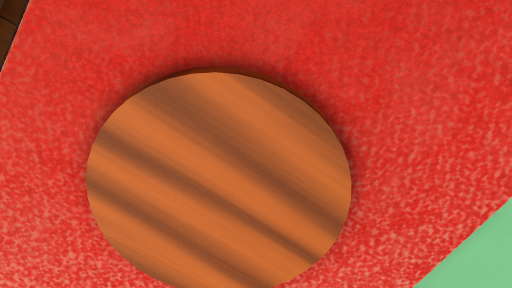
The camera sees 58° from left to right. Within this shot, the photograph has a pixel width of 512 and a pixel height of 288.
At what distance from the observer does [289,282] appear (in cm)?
38.7

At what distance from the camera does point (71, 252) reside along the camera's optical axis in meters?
0.374

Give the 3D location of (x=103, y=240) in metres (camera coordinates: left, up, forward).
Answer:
(0.122, -0.077, 0.368)

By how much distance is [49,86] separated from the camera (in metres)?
0.307

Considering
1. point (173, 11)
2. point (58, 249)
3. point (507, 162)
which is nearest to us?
point (173, 11)

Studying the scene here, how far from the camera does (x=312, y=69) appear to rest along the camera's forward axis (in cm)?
30.0

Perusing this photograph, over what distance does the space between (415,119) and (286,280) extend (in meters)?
0.161

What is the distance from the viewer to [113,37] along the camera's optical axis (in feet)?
0.956

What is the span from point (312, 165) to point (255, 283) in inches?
4.60

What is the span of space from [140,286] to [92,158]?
0.134 metres

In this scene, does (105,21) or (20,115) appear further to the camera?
(20,115)

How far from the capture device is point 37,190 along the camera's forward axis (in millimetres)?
346

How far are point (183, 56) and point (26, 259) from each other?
0.223 meters

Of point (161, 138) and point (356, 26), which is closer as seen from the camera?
point (356, 26)

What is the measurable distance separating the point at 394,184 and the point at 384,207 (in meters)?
0.021

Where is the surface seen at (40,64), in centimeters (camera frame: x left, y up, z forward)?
(14.1, 5.2, 30.0)

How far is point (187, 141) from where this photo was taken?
0.310 meters

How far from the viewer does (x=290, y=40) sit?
29.2cm

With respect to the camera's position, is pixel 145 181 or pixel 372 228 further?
pixel 372 228

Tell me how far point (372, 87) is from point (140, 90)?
15.3 cm

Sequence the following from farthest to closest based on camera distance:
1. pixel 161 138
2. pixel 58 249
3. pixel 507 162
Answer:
pixel 58 249 > pixel 507 162 > pixel 161 138

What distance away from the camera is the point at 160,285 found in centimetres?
39.0

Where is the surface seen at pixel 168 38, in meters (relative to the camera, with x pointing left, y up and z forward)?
(0.056, 0.067, 0.292)
